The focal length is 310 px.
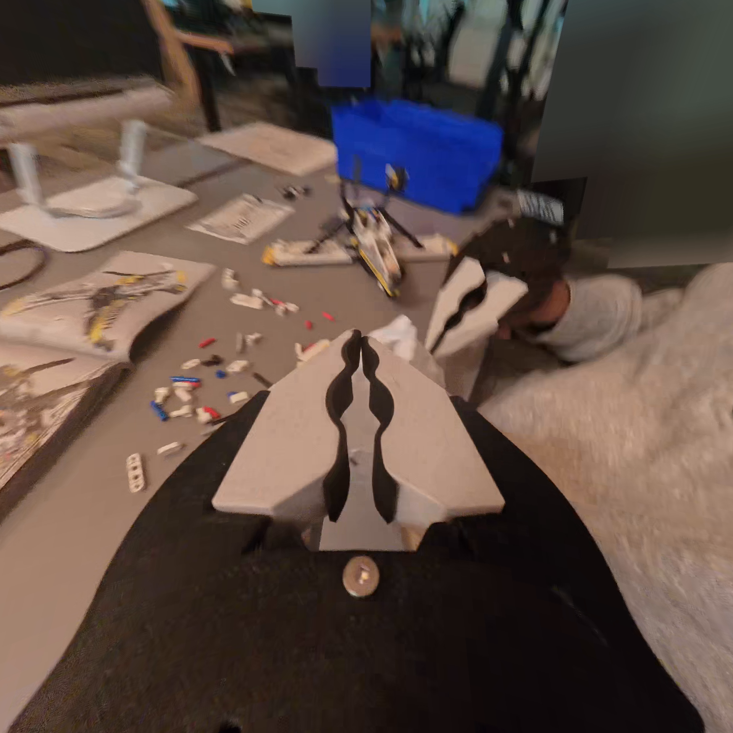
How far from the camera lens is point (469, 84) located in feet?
15.45

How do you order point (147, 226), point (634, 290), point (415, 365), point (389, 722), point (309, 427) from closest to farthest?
point (389, 722)
point (309, 427)
point (415, 365)
point (634, 290)
point (147, 226)

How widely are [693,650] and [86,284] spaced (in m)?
0.55

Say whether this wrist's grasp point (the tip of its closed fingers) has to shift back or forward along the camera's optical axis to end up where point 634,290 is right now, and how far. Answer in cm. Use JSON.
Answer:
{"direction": "forward", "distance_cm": 18.9}

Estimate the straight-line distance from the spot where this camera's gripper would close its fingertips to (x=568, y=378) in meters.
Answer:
0.24

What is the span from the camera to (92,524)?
210 mm

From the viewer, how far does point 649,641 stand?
0.14 meters

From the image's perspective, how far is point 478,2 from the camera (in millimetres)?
4705

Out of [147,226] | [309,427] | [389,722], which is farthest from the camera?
[147,226]

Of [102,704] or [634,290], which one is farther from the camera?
[634,290]

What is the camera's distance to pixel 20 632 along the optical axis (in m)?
0.17

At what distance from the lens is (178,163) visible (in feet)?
2.02

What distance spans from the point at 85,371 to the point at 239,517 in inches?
11.63

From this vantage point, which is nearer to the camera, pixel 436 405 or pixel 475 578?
pixel 475 578

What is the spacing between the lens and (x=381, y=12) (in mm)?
4682

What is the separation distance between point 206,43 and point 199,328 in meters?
2.41

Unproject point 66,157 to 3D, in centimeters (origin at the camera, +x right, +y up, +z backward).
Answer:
(-215.2, 150.0, -220.4)

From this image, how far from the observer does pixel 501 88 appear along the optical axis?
1553mm

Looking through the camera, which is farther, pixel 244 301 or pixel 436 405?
pixel 244 301

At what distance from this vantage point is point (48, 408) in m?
0.24

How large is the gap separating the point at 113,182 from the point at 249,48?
6.637 ft

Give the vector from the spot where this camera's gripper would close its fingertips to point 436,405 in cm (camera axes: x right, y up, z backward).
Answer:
(2.1, -2.6, 6.1)

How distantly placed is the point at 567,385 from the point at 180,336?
388 mm

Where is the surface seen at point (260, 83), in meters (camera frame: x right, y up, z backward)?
(-1.452, 3.866, -4.200)

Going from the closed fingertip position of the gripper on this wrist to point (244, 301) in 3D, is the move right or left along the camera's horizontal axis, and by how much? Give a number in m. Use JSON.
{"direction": "left", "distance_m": 0.146}

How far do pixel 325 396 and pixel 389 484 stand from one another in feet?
0.11

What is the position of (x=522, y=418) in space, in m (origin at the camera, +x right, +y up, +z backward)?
(0.137, -0.046, -0.270)
